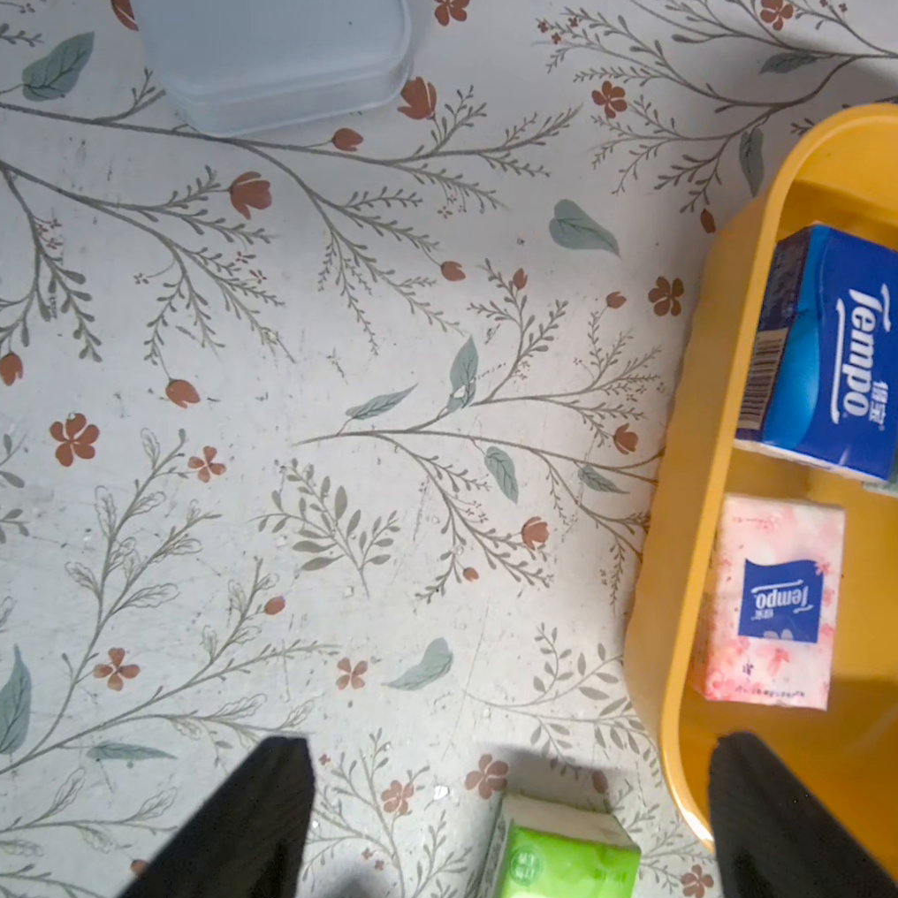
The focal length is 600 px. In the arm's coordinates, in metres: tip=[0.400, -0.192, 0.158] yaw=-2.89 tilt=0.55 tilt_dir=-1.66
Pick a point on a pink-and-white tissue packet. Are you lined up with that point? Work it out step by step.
Pink-and-white tissue packet: pixel (770, 603)
Going straight down, the gripper lands at: (430, 581)
Error right in the image ≈ 0.126 m
Error up in the image ≈ -0.005 m
Image right, in the arm's axes = (cos(yaw), sin(yaw)) = (cos(-2.89), sin(-2.89)) = (-0.969, -0.249)
Image up, in the arm's axes = (-sin(yaw), cos(yaw)) = (0.249, -0.969)
Move = error right × image right + error up × image up = 0.126 × (-0.969, -0.249) + (-0.005) × (0.249, -0.969) = (-0.123, -0.027) m
New position = tip + move = (0.400, -0.192) + (-0.123, -0.027) = (0.277, -0.219) m
Length of the move = √((-0.123)² + (-0.027)²) = 0.126 m
Lined up (within 0.02 m)? 0.126 ≥ 0.02, so no
